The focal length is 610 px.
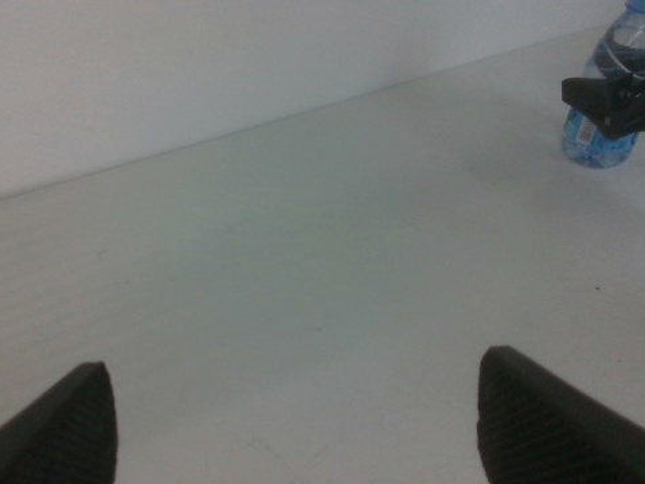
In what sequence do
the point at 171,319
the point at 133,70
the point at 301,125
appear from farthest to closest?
1. the point at 301,125
2. the point at 133,70
3. the point at 171,319

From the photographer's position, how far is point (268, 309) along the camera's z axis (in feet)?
1.61

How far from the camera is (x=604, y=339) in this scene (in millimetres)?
465

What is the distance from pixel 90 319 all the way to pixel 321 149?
0.991ft

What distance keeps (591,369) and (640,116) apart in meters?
0.24

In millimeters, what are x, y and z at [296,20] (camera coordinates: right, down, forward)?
(-26, -219, 603)

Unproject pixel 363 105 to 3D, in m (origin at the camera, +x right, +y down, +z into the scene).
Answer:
(0.048, -0.161, 0.723)

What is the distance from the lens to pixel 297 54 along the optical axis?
0.63 metres

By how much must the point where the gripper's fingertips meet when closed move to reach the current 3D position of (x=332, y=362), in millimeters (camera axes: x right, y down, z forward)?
(11, 58, 333)

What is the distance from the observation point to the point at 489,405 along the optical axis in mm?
115

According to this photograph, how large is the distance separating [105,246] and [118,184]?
0.309 ft

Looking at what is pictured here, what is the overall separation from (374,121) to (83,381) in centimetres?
62.3

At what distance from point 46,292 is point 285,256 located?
8.19 inches

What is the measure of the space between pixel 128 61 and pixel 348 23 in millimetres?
230

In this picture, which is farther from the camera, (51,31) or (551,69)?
(551,69)

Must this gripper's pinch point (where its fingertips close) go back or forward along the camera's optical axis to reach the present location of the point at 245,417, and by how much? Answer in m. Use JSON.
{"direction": "forward", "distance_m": 0.298}

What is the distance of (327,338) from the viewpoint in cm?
47.0

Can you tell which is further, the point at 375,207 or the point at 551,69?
the point at 551,69

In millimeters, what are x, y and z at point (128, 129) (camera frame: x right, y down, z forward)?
(-191, -111, 589)

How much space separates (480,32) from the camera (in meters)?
0.74

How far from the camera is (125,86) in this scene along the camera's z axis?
56.1 centimetres

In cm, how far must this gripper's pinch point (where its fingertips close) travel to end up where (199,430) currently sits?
31.6

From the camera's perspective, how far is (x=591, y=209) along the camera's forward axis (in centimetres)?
57.7

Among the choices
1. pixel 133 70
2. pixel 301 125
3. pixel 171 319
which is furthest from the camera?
pixel 301 125

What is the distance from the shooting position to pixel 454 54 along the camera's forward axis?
0.74 metres

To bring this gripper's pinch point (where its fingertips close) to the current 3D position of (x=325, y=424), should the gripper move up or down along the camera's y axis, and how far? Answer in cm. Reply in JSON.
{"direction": "down", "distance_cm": 9.2}

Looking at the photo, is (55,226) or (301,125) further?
(301,125)
